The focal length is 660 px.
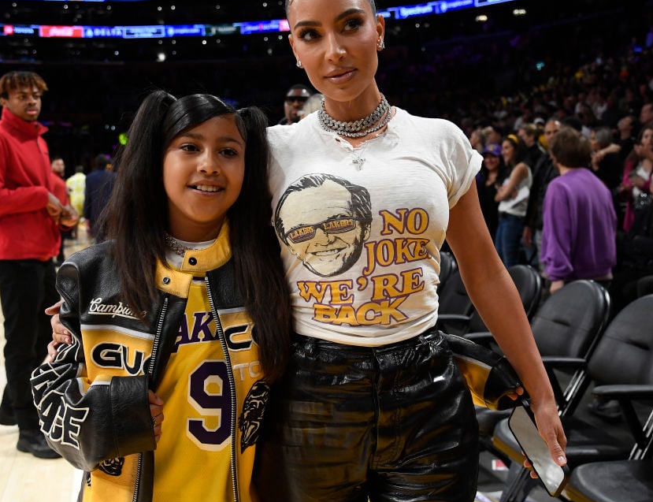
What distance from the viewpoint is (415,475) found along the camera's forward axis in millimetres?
1205

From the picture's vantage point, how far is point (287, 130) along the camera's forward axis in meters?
1.35

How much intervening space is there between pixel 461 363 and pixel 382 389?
26 cm

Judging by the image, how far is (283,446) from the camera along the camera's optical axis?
4.05 feet

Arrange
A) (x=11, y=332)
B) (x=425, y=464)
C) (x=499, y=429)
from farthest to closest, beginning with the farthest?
1. (x=11, y=332)
2. (x=499, y=429)
3. (x=425, y=464)

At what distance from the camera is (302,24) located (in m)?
1.25

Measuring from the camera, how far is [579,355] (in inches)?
106

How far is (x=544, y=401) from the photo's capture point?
4.60ft

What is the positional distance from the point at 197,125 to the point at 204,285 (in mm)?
307

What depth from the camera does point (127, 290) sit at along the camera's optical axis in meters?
1.20

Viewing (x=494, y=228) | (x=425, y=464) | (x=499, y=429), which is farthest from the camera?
(x=494, y=228)

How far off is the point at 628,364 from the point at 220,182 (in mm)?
1903

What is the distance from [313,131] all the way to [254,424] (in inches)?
23.1

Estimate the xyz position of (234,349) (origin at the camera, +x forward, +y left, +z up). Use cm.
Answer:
(125, 18, -19)

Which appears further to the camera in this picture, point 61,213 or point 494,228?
point 494,228

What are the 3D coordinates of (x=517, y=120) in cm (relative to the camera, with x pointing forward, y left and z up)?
(1174, -338, 232)

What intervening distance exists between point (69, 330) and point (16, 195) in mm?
1898

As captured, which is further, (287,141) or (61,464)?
(61,464)

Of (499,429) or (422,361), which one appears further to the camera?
(499,429)

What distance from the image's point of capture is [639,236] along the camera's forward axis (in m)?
4.49

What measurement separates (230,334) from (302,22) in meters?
0.61

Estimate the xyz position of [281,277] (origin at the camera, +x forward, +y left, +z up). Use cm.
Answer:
(126, 9, -5)

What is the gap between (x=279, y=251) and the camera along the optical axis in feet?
4.29
